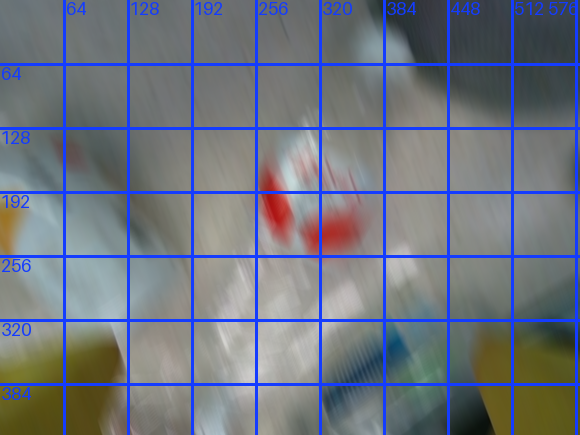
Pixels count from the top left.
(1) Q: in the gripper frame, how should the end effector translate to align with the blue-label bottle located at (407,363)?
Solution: right by 6.3 cm / down by 8.5 cm
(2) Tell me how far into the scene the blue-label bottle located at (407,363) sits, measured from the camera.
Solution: roughly 19.5 cm
